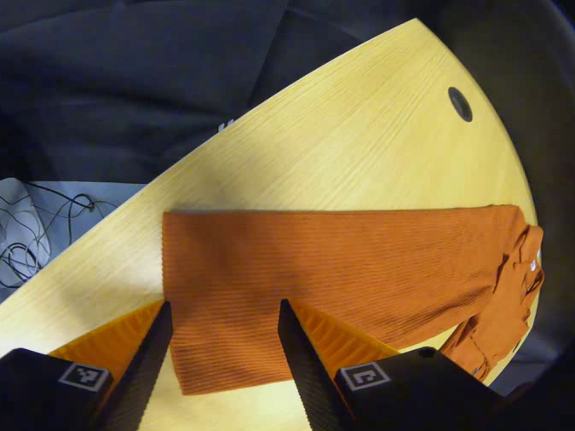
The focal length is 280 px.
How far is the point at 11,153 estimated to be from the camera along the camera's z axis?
53.0 centimetres

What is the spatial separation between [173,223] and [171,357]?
9.1 centimetres

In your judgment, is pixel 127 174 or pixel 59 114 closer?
pixel 59 114

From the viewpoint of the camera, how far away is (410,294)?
204 millimetres

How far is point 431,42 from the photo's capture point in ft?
0.932

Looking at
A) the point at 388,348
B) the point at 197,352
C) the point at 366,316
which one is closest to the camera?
the point at 388,348

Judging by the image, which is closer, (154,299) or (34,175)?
(154,299)

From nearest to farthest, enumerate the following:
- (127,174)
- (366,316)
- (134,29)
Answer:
(366,316)
(134,29)
(127,174)

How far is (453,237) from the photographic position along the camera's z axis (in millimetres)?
232

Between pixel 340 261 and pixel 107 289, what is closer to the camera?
pixel 107 289

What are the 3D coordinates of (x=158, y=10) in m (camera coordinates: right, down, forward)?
(-0.187, -0.376, 0.281)

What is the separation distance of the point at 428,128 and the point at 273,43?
38.8 cm

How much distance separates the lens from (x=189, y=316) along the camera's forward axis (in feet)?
0.443

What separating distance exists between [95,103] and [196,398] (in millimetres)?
698

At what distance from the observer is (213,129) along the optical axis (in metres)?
0.748

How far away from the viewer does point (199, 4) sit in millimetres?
295

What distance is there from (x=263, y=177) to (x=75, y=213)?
31.98 inches

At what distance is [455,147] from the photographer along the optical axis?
25.5cm

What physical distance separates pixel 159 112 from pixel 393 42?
0.587 metres

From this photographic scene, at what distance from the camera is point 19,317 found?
0.092 m

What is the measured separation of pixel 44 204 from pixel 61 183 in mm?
102

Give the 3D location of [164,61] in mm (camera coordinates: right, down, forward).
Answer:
(-229, -348, 419)

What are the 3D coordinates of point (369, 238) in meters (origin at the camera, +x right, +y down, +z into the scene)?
(0.058, 0.019, 0.187)
